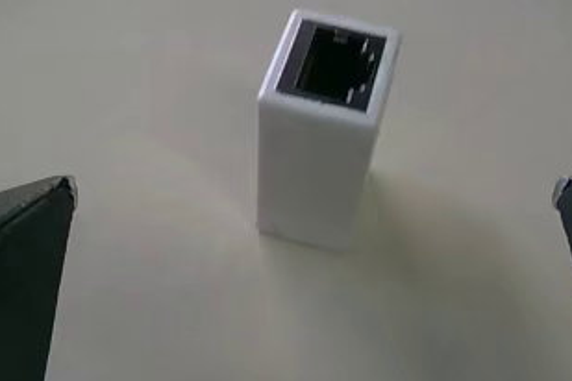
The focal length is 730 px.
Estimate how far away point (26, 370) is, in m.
0.080
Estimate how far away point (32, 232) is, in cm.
8.5
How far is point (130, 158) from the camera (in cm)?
13.6
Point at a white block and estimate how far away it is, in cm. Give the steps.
Position in the image: (326, 84)
Edge pixels: (258, 113), (374, 142)
Size in the image = √((374 − 258)² + (142 − 113)²) = 120 px
Physical size ≈ 1.7 cm
Depth = focal length × physical size / size in the image = 730 × 1.7 / 120 = 10.3 cm
